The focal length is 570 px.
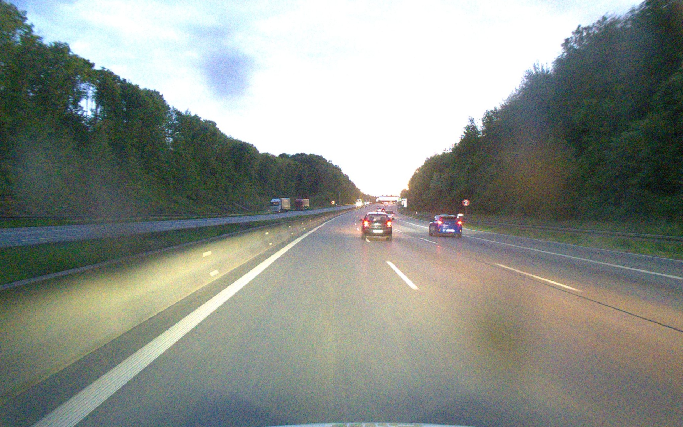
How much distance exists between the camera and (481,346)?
666 centimetres

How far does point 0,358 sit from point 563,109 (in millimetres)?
73708

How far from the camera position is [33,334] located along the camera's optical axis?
200 inches

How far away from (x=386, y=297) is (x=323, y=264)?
21.3ft

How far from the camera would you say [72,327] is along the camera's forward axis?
5.93 meters

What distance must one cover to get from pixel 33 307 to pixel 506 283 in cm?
1025

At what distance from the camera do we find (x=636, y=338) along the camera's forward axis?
7.27 meters

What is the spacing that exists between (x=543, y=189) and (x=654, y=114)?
24.4m

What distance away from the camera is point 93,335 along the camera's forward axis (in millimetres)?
6192

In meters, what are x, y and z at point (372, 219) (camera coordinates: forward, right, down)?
(30.39, 1.37, 0.46)

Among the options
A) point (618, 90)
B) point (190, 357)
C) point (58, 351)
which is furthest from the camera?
point (618, 90)

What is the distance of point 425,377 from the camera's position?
5.45m

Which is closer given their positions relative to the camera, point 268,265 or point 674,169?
point 268,265

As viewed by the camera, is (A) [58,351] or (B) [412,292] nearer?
(A) [58,351]

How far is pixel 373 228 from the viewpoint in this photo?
1153 inches

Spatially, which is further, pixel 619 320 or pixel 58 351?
pixel 619 320

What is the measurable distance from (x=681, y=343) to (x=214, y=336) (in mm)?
5731

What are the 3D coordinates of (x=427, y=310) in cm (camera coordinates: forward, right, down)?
(915, 128, 153)

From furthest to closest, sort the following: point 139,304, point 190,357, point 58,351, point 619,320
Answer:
1. point 619,320
2. point 139,304
3. point 190,357
4. point 58,351

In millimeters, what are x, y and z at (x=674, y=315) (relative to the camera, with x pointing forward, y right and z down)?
(9059, 5159, 1584)

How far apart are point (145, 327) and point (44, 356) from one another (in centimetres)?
230

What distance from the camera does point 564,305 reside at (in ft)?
32.4

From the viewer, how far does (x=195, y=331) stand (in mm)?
7329
